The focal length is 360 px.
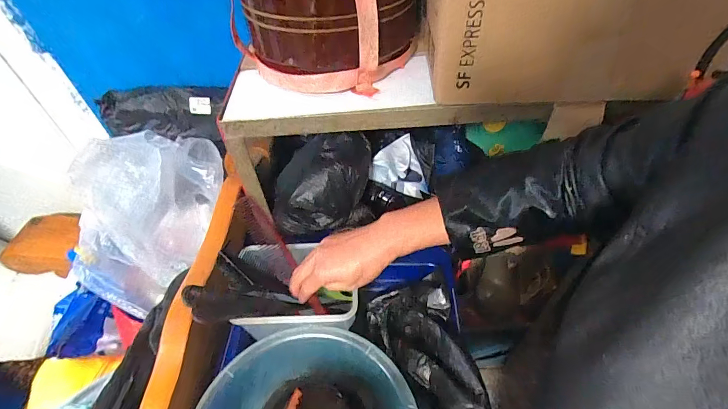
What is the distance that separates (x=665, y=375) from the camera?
17.8 centimetres

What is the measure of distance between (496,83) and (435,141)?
0.733 feet

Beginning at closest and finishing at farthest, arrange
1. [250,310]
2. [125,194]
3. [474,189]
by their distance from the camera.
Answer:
[474,189] < [250,310] < [125,194]

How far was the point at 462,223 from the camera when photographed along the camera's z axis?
0.37 metres

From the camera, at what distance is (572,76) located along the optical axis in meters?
0.42

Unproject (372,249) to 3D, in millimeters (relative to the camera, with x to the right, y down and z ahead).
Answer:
(9, 48, 391)

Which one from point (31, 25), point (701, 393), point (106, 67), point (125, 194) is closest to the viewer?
point (701, 393)

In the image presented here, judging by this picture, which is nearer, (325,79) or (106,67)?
(325,79)

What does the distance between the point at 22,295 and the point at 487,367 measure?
1426 millimetres

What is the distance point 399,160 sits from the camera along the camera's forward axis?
65.2 cm

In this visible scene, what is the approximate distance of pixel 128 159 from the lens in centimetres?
52.4

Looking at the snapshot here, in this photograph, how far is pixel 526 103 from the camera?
0.45 metres

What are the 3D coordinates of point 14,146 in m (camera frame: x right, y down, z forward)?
(-0.976, -0.162, 1.009)

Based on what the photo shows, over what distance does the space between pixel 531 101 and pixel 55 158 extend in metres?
1.26

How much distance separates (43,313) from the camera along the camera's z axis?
106.5 cm

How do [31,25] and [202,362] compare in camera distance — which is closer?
[202,362]

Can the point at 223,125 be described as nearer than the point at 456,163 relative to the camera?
Yes

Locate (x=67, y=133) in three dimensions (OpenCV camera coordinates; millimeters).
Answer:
(-726, -173, 885)

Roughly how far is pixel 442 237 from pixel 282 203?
0.28 m

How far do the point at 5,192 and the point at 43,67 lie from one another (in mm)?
597

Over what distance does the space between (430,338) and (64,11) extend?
890 millimetres

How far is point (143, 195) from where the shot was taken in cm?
53.7

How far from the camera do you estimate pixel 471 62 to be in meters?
0.41
